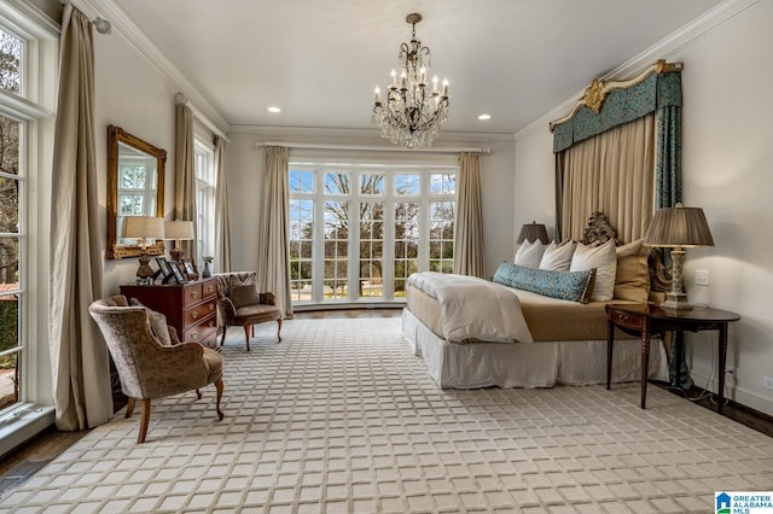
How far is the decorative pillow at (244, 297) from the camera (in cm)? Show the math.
Edges: (229, 296), (259, 296)
True size ≈ 34.4 cm
Size in pixels = 259 - 229 = 30 px
Focal length ≈ 400 px
Distance = focal length * true size / size in pixels = 400 * 34.4 / 30 = 458.7 cm
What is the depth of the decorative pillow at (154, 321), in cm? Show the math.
Edges: (134, 298), (171, 345)
True size ≈ 40.7 cm
Size in pixels = sqrt((171 - 134)^2 + (345 - 298)^2) = 60 px
Distance = focal length * true size / size in pixels = 400 * 40.7 / 60 = 271.3 cm
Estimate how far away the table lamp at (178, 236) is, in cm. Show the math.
Edges: (179, 220), (179, 260)
True size ≈ 38.0 cm
Size in pixels = 260 - 220 = 40 px
Distance = focal length * true size / size in pixels = 400 * 38.0 / 40 = 380.0 cm
